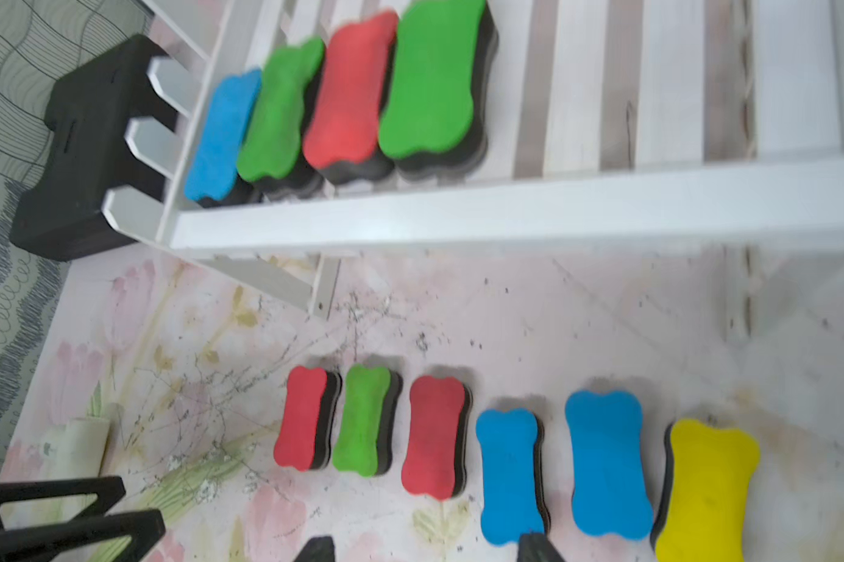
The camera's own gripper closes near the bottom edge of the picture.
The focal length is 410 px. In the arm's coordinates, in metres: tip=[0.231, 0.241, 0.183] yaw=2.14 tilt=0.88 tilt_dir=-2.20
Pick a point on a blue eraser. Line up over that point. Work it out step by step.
Blue eraser: pixel (510, 475)
Spot straight below the gripper: (533, 511)
Gap right in the image ≈ -0.012 m
Gap up in the image ≈ 0.018 m
Image right, in the arm's axes = (cos(yaw), sin(yaw)) = (cos(2.14), sin(2.14)) = (-0.539, 0.842)
Image up, in the arm's axes = (-sin(yaw), cos(yaw)) = (-0.842, -0.539)
Move = gap right * image right + gap up * image up = -0.012 * (-0.539, 0.842) + 0.018 * (-0.842, -0.539) = (-0.009, -0.020) m
New position = tip + move = (0.231, 0.241) + (-0.009, -0.020) = (0.222, 0.221) m
Length of the move = sqrt((-0.009)^2 + (-0.020)^2) = 0.022 m
Lined up before moving (within 0.02 m)? 0.022 >= 0.02, so no
